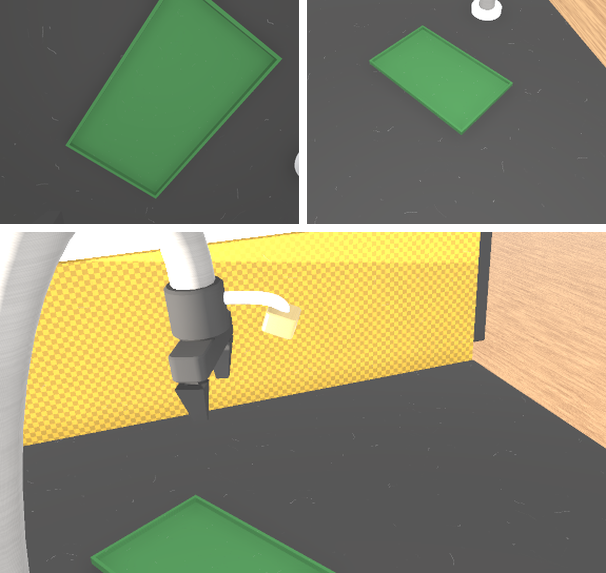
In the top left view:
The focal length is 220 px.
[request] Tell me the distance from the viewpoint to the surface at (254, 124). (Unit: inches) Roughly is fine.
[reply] Approximately 14 inches
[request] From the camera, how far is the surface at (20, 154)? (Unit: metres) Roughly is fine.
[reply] Approximately 0.40 metres
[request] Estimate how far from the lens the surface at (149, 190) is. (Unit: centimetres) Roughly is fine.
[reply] Approximately 41 centimetres
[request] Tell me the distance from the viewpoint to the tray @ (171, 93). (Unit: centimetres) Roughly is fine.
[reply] Approximately 35 centimetres
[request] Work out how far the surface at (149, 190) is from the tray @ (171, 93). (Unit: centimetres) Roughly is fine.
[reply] Approximately 19 centimetres
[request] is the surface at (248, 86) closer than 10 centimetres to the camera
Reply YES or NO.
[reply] NO
